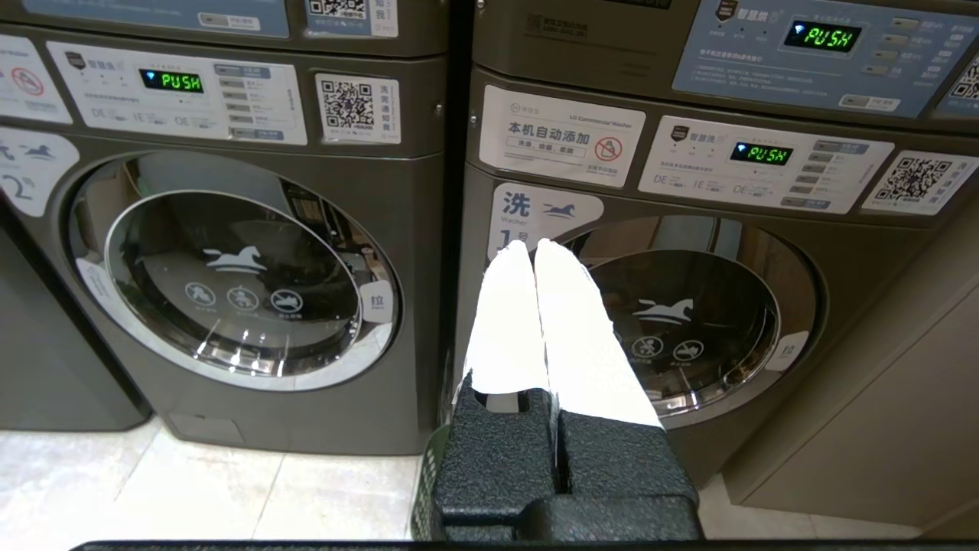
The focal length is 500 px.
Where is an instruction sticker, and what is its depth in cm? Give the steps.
Location: (548, 136)
Endpoints: (481, 124), (634, 151)
Apparent size = √((634 - 481)² + (151 - 124)²) = 155 px
Real size ≈ 19.3 cm
Distance from the camera = focal length × real size / apparent size = 500 × 19.3 / 155 = 62.3 cm
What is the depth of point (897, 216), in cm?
68.3
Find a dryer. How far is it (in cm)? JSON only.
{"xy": [743, 197], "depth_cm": 65.4}
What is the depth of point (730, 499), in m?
1.310
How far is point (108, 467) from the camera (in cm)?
119.2
